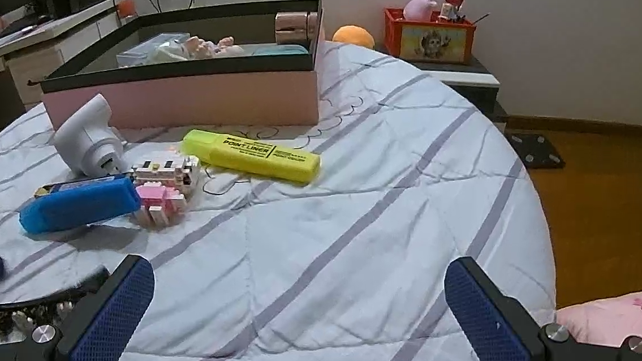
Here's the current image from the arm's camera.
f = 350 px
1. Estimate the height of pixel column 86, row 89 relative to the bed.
About 1.7 inches
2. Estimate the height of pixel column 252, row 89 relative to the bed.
About 1.2 inches
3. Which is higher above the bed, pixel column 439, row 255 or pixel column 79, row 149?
Pixel column 79, row 149
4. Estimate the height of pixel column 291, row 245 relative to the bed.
About 0.0 inches
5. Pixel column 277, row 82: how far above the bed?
About 1.4 inches
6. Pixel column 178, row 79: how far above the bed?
About 1.7 inches
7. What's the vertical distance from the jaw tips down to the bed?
About 1.3 inches
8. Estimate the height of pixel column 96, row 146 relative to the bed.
About 1.0 inches
